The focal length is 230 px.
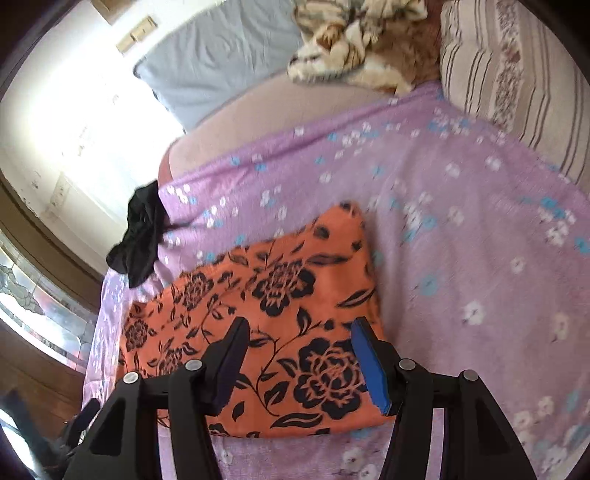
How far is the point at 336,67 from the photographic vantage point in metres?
0.38

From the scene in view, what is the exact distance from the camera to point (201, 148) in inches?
19.97

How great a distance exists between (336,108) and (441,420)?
1.912 feet

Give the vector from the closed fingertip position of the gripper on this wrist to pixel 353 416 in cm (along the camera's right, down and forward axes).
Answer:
(4.2, 8.6, 1.4)

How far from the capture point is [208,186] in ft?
1.77

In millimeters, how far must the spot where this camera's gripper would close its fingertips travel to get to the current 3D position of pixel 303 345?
77

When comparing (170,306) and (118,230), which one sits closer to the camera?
(170,306)

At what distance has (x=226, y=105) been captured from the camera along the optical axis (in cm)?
51.9

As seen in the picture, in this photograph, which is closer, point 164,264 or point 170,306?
point 170,306

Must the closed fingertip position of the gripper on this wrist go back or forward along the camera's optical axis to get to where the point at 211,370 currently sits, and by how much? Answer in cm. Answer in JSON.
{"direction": "back", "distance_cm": 5.6}

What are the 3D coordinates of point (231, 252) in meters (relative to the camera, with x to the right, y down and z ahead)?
(-0.102, -0.012, 0.333)

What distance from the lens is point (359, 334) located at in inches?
4.03

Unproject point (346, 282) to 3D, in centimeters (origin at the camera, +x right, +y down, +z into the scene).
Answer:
(4.6, 2.2, 21.5)

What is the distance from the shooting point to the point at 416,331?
18.0 cm

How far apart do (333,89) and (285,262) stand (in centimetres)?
44.6

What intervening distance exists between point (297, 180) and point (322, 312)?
11.83 inches

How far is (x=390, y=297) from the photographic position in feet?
0.69

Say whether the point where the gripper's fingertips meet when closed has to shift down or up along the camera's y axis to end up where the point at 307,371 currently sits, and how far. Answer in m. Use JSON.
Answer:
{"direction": "down", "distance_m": 0.060}

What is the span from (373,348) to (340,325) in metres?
0.10

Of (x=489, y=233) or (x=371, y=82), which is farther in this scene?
(x=371, y=82)

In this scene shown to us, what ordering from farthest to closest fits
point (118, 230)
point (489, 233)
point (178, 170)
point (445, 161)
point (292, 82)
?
point (118, 230) → point (178, 170) → point (292, 82) → point (445, 161) → point (489, 233)

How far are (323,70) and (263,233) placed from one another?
16.17 inches

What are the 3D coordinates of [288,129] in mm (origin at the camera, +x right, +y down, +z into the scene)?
(-24, -305, 465)

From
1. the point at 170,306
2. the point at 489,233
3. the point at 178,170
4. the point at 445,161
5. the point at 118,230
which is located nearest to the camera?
the point at 489,233

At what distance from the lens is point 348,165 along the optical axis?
380 mm

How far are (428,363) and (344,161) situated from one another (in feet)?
1.20

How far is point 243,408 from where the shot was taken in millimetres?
183
